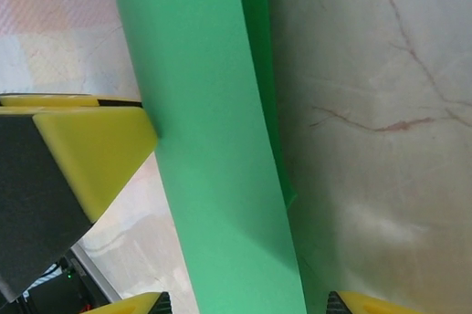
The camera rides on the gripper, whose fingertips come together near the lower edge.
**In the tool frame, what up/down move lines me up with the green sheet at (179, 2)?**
Up: 0.072 m.

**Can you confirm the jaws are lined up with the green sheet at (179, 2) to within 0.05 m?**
No.

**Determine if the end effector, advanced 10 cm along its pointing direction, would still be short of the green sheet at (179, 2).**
No.

